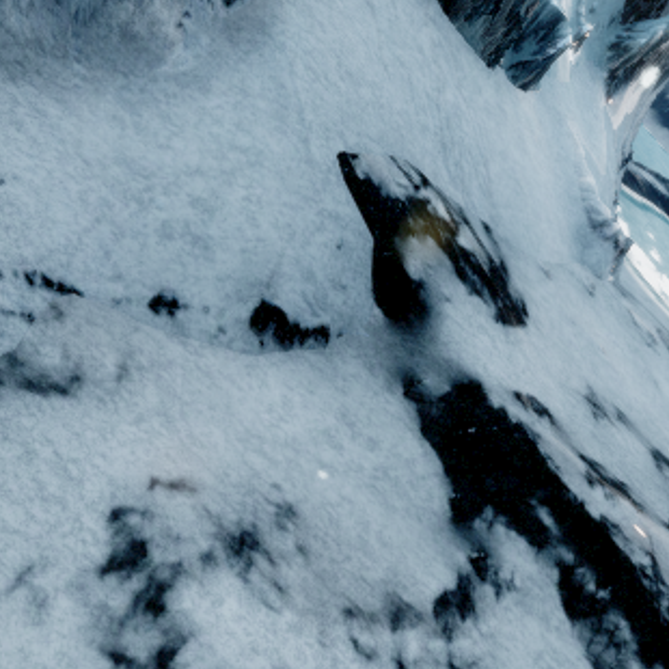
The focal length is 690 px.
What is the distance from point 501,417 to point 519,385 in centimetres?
74

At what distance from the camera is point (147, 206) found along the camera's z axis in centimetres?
421

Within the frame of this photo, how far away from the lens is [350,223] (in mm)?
5528

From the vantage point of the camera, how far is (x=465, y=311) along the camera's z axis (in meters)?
6.09

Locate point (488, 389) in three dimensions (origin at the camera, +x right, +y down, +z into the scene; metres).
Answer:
(1.22, 0.44, 5.51)

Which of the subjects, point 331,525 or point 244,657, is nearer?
point 244,657

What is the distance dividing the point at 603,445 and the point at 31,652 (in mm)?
5215

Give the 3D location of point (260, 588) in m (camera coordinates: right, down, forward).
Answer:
(-0.35, 1.19, 3.24)

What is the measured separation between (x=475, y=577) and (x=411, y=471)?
754mm

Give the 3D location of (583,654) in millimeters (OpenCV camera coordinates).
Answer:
(1535, 1980, 4307)

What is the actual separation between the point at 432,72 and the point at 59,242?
5558 mm

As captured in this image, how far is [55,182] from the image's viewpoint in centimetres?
381

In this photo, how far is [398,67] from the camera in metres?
7.33

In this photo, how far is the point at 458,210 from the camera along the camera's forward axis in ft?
23.9

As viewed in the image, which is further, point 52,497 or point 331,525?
point 331,525

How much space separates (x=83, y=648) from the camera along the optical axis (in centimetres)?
261

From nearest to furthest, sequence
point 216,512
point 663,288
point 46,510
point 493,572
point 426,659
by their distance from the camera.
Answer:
point 46,510 < point 216,512 < point 426,659 < point 493,572 < point 663,288

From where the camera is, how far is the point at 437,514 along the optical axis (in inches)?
174

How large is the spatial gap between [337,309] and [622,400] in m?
4.44

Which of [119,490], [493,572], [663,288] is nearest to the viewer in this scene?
[119,490]

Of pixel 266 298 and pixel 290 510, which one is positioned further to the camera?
pixel 266 298

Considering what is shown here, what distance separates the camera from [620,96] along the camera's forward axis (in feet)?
48.7

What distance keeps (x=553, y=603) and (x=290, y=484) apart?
1.95 metres
